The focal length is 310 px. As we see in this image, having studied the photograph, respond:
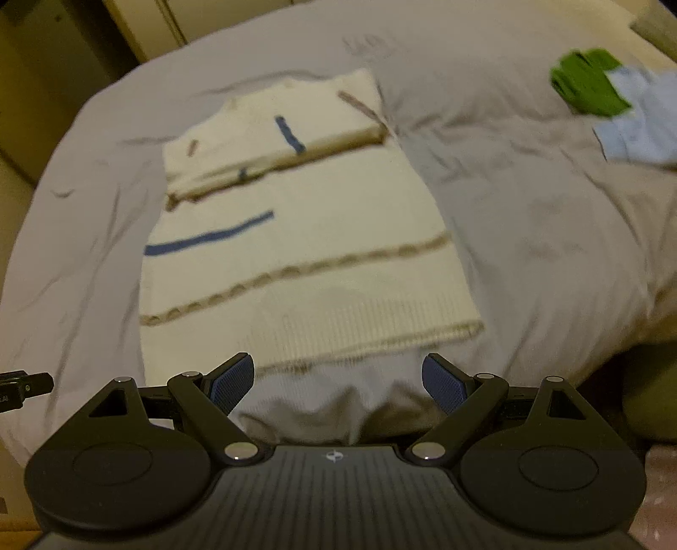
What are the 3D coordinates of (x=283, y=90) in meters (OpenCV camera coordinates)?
(-0.108, -0.424, 0.563)

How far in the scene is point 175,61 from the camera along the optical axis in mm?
780

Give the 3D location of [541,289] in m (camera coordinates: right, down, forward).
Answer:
(0.261, 0.001, 0.329)

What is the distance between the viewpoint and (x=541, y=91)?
0.42 m

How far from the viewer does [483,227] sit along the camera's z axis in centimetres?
37.6

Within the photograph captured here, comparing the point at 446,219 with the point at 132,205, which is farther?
the point at 132,205

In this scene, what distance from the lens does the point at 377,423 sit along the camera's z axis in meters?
0.32

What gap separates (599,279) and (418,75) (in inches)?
18.88

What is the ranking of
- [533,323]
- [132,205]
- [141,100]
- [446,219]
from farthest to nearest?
[141,100] > [132,205] > [446,219] > [533,323]

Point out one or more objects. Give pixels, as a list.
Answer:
- pale blue garment [643, 126]
- green garment [588, 86]

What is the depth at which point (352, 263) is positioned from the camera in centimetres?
37.3

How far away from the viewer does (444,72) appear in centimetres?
46.4

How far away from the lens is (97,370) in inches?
15.02

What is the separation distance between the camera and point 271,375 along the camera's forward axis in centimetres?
34.0

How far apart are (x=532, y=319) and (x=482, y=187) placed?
20.5cm

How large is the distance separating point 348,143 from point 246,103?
0.915 feet

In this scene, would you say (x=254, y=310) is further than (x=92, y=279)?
No

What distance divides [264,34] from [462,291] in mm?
971
